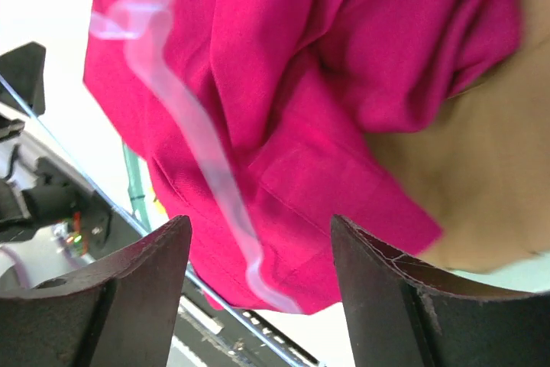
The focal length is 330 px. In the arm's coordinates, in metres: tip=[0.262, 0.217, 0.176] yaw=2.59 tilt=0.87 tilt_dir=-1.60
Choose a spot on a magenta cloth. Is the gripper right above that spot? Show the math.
Magenta cloth: pixel (309, 73)
Where the gripper would land: (288, 207)
Offset right in the image ≈ 0.002 m
Offset up in the image ≈ 0.072 m
Image right, in the arm's axes = (cos(yaw), sin(yaw)) = (cos(2.59), sin(2.59)) = (-0.852, 0.524)
Image up, in the arm's axes = (-sin(yaw), cos(yaw)) = (-0.524, -0.852)
Move = offset right · image right + offset up · image up = 0.002 · (-0.852, 0.524) + 0.072 · (-0.524, -0.852) = (-0.039, -0.060) m
New position = tip + move = (0.262, 0.217) + (-0.039, -0.060) = (0.223, 0.157) m
Distance to move = √((-0.039)² + (-0.060)²) = 0.072 m
Lined up (within 0.02 m)? 0.072 ≥ 0.02, so no
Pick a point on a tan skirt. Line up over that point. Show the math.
Tan skirt: pixel (489, 168)
Where the gripper would land: (288, 207)
Offset right in the image ≈ 0.090 m
Offset up in the image ≈ 0.021 m
Image right, in the arm's axes = (cos(yaw), sin(yaw)) = (cos(2.59), sin(2.59)) = (-0.852, 0.524)
Image up, in the arm's axes = (-sin(yaw), cos(yaw)) = (-0.524, -0.852)
Move = offset right · image right + offset up · image up = 0.090 · (-0.852, 0.524) + 0.021 · (-0.524, -0.852) = (-0.088, 0.029) m
New position = tip + move = (0.262, 0.217) + (-0.088, 0.029) = (0.174, 0.246) m
Distance to move = √((-0.088)² + 0.029²) = 0.093 m
Lined up before moving (within 0.02 m)? 0.093 ≥ 0.02, so no
